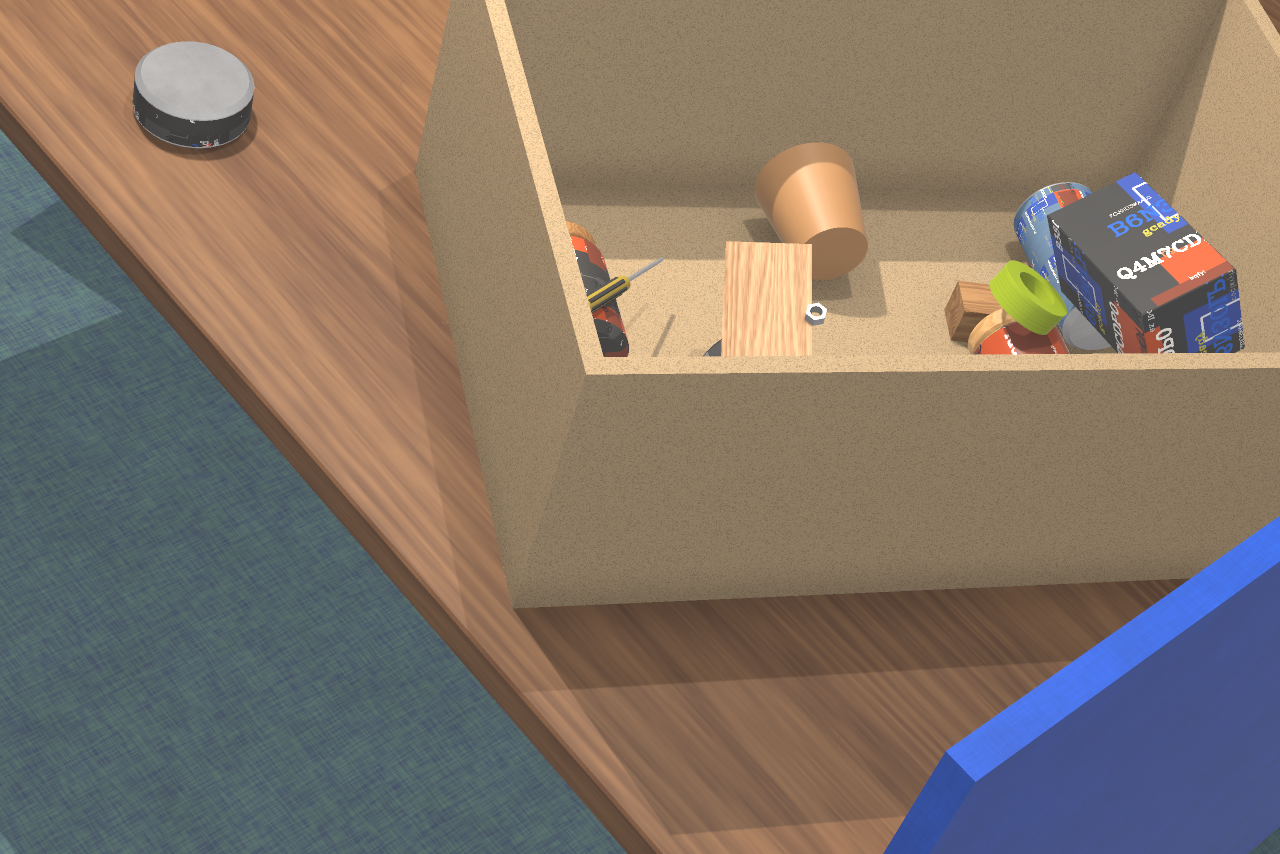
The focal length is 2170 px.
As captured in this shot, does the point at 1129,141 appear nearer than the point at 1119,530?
No

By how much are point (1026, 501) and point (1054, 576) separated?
100 millimetres

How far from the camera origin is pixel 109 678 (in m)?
2.100

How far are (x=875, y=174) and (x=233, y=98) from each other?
0.498 metres

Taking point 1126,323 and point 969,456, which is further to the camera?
point 1126,323

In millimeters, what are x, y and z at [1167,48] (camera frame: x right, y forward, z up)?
(404, 1666, 290)

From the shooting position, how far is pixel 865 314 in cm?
161.6

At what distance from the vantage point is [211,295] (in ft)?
4.857

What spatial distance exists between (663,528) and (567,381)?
140 mm

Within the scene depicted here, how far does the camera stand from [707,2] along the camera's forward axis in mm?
1530

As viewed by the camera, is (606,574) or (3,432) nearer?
(606,574)

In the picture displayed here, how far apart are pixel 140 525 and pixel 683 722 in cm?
104.3

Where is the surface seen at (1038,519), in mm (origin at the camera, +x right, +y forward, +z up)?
(260, 1418, -60)

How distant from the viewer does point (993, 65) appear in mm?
1639

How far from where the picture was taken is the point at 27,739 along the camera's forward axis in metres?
2.036

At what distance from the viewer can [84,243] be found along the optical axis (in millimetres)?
2467

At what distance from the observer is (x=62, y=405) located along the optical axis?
2.307m
